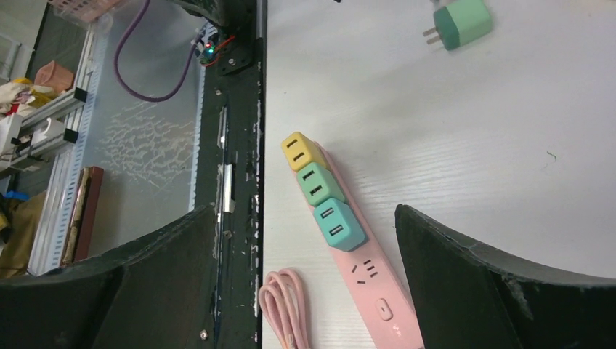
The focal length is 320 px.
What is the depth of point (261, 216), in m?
0.405
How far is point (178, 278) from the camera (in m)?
0.108
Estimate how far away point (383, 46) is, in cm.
38.6
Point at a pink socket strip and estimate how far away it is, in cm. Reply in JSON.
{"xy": [381, 298], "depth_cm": 27.9}
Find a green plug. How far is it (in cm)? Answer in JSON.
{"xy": [463, 19], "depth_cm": 31.7}
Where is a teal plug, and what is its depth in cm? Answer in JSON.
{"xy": [343, 232], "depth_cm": 26.5}
